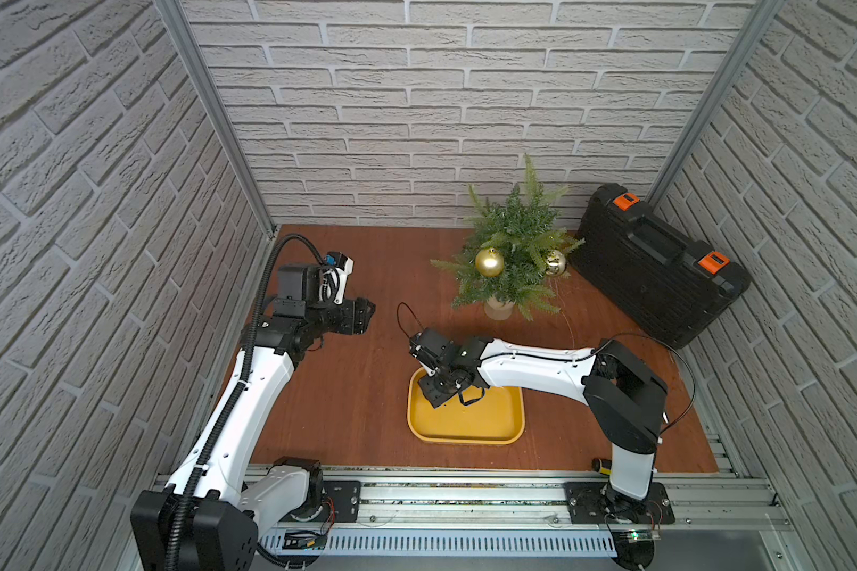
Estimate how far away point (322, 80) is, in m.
0.906
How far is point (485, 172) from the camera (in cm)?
111.8
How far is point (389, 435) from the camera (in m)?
0.836
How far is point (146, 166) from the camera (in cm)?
73.2
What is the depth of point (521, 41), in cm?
83.9
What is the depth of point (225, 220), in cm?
102.2
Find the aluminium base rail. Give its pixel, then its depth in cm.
(346, 502), 75.0 cm
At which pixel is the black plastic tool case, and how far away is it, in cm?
(670, 285), 86.3 cm
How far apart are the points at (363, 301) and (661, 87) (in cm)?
86.2
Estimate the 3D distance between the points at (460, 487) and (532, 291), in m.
0.428
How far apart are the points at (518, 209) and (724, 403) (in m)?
0.676
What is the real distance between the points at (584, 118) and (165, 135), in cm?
96.3
